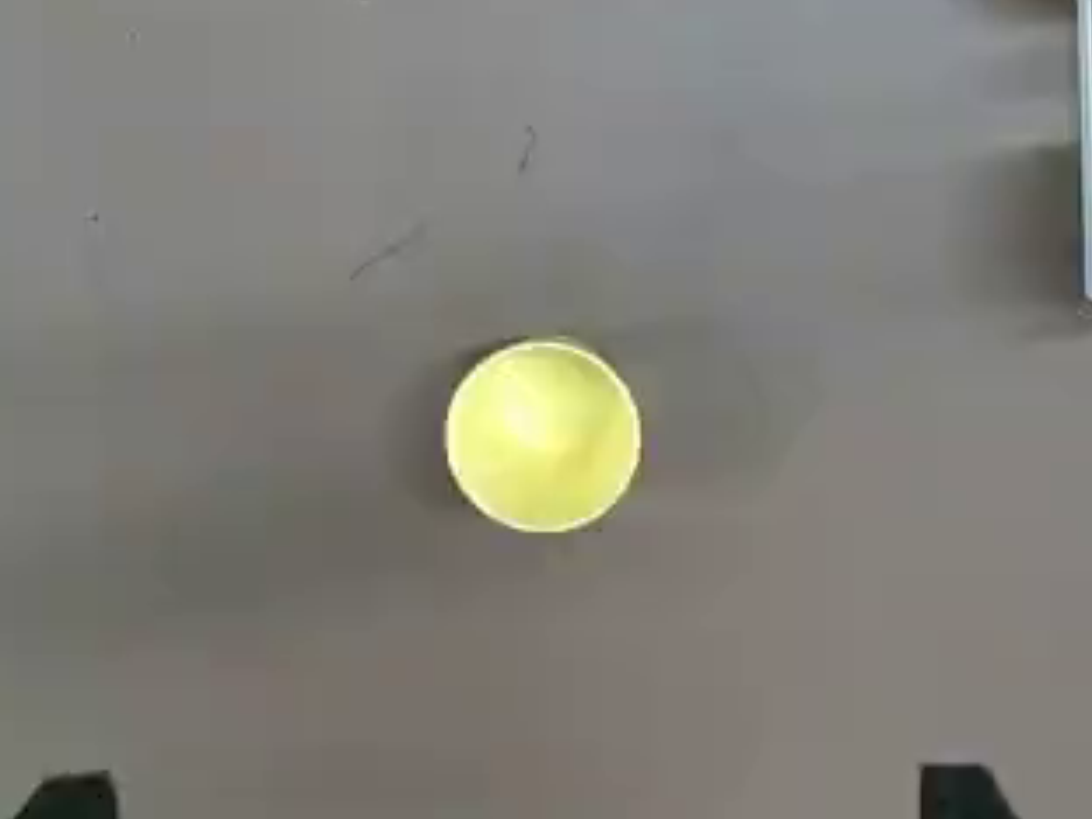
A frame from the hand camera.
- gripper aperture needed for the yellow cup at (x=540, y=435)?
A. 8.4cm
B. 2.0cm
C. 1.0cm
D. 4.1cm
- A
